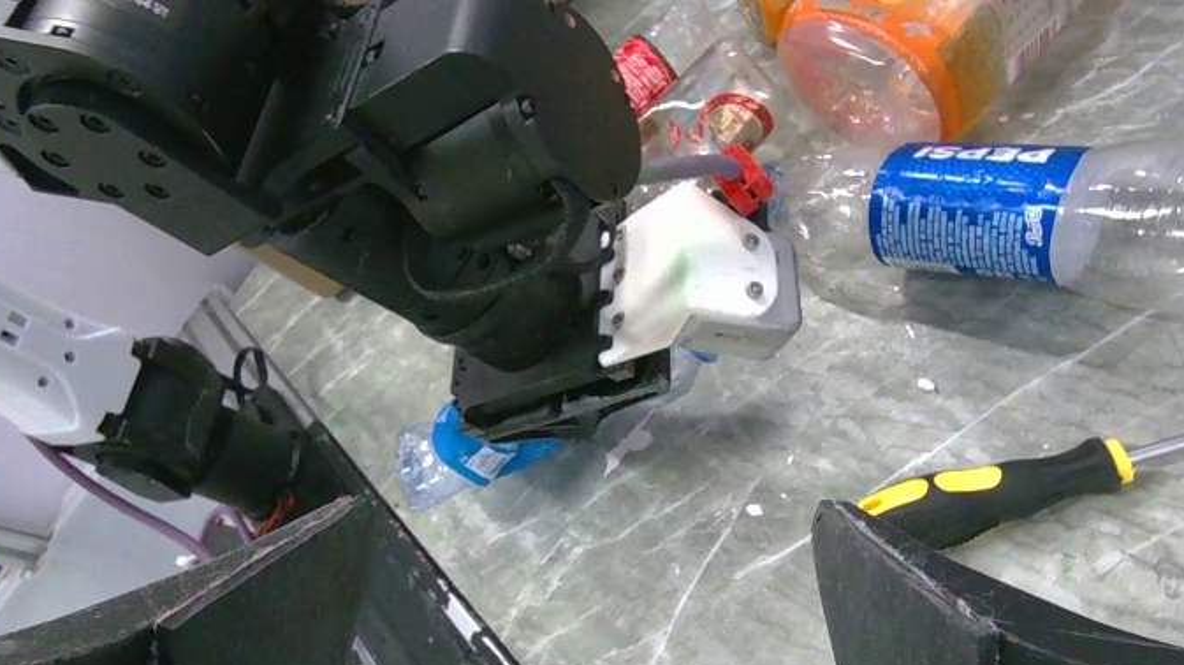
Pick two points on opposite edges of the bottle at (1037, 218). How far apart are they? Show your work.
Real size ≈ 5.1 cm
Opposite edges: (1036, 146), (1038, 281)
Size in the image = √((1038 − 1036)² + (281 − 146)²) = 135 px
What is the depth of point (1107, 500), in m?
0.282
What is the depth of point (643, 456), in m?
0.402
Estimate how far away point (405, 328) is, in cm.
56.0
